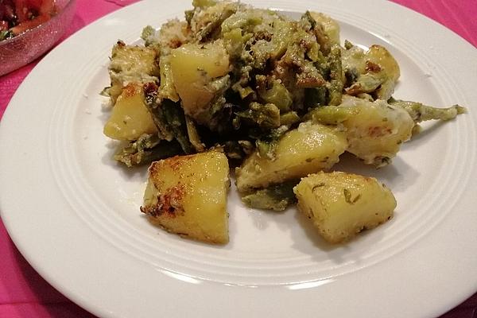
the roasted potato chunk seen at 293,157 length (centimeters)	5
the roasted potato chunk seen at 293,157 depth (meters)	0.32
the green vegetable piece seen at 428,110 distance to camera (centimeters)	35
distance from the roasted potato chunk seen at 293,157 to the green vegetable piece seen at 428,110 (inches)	3
